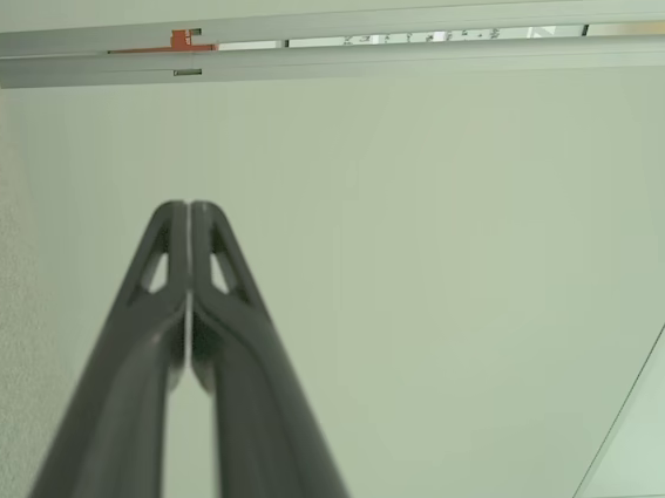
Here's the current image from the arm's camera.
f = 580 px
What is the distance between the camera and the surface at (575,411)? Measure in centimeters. It's about 116.4 cm away.
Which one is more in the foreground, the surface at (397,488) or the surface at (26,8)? Should be the surface at (26,8).
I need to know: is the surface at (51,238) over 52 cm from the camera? yes
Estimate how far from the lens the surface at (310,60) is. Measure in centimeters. 69.7 cm, roughly.
